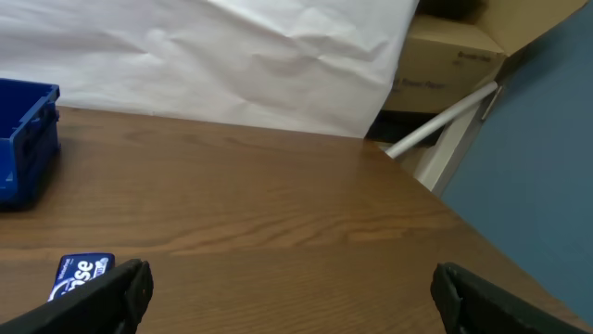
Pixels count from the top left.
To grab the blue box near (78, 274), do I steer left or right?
Left!
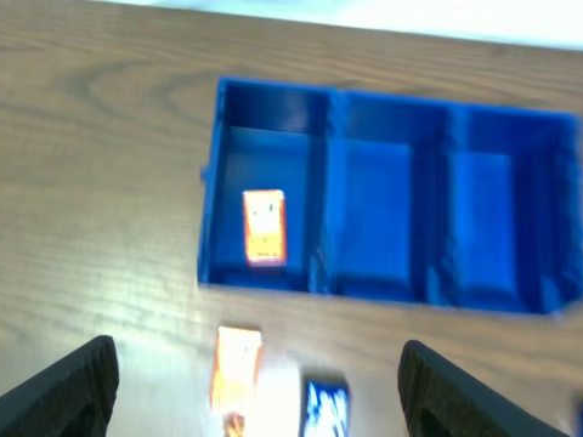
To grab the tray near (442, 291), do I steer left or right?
Right!
